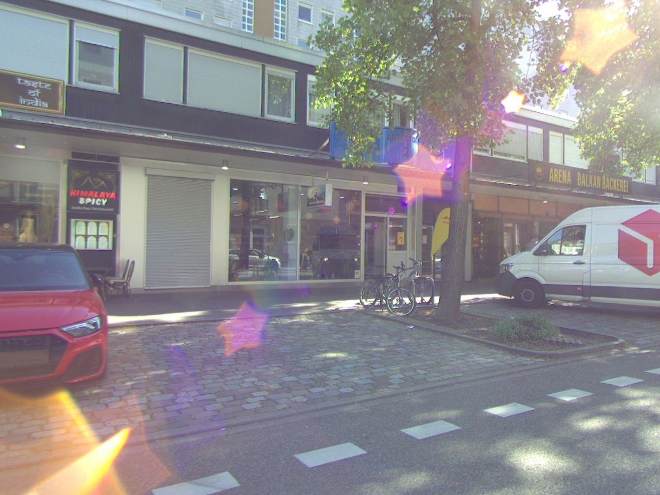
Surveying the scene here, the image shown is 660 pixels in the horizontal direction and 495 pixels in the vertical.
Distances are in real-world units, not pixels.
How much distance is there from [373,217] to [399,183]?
2739 millimetres

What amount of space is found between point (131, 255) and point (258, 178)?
14.7ft

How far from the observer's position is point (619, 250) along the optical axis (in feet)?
36.1

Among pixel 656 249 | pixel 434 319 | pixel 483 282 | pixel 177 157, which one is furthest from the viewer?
pixel 483 282

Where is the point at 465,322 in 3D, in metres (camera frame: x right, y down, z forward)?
(2.56, 1.36, 9.11)

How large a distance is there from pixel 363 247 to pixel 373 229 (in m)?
0.85

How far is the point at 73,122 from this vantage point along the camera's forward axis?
12128mm

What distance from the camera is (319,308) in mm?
10441

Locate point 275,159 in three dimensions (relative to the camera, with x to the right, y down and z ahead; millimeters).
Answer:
(-1439, -2281, 13238)

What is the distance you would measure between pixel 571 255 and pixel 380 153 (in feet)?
18.8

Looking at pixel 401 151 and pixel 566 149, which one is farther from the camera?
pixel 566 149

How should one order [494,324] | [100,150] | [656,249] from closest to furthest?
1. [494,324]
2. [656,249]
3. [100,150]

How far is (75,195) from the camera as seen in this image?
12.2 meters

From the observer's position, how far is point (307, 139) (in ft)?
50.3

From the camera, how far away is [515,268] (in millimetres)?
12350

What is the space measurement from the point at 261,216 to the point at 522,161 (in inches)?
789

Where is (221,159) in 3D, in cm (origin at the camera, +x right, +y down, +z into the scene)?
(-282, -222, 1289)

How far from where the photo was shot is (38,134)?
11.8m

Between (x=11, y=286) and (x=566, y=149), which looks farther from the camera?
(x=566, y=149)

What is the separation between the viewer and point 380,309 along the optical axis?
10.1 meters

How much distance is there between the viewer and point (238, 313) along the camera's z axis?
31.6 ft

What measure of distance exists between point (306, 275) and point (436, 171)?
5.18 m

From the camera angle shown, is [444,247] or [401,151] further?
[401,151]
